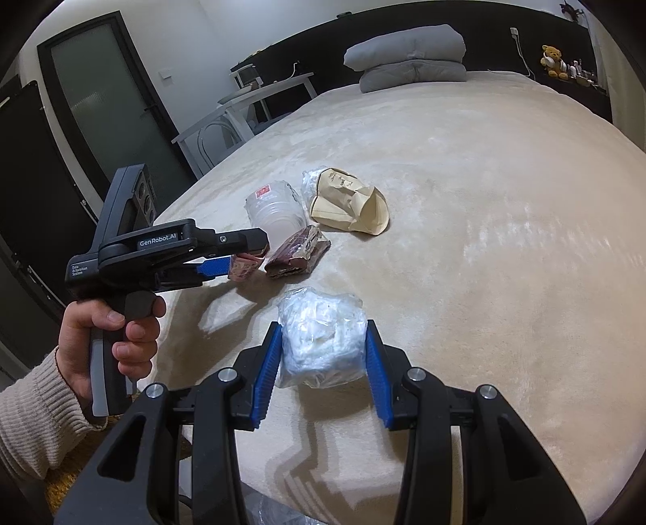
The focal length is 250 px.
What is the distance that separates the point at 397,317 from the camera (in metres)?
0.17

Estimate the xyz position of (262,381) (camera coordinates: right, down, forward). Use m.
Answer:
(-0.020, 0.039, 0.077)

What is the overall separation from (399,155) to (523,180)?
19.3cm

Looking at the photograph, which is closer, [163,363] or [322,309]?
[322,309]

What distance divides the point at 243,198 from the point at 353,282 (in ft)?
1.07

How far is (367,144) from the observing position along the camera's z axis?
1.347 feet

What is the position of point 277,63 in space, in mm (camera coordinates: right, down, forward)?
(-340, -1653, 1474)

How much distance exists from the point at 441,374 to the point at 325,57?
2033 millimetres

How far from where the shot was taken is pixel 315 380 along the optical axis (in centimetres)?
10.1

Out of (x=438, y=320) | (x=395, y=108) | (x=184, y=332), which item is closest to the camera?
(x=438, y=320)

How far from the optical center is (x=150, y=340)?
16.0cm

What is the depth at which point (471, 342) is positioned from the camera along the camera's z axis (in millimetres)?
133

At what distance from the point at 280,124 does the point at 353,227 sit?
994 millimetres

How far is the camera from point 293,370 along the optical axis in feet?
0.33

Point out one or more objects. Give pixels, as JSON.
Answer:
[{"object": "crumpled clear plastic bag", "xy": [321, 335]}]

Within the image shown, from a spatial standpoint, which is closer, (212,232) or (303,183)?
(212,232)

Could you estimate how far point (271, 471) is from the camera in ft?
0.45

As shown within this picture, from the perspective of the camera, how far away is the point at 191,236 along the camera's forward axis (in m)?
0.14
